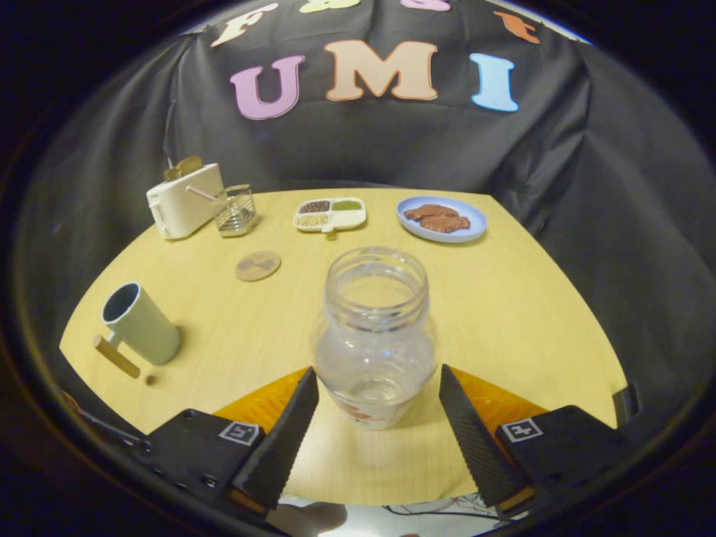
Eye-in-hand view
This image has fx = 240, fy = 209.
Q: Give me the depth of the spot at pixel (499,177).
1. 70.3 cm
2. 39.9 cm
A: 1
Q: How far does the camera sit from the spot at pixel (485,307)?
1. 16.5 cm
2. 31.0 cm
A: 2
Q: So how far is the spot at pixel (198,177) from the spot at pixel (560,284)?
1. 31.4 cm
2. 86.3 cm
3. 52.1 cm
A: 2
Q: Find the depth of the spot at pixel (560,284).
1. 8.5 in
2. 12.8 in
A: 2
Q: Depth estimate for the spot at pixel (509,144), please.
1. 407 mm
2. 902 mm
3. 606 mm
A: 3
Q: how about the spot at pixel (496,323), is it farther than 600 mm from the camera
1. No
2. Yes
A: 1
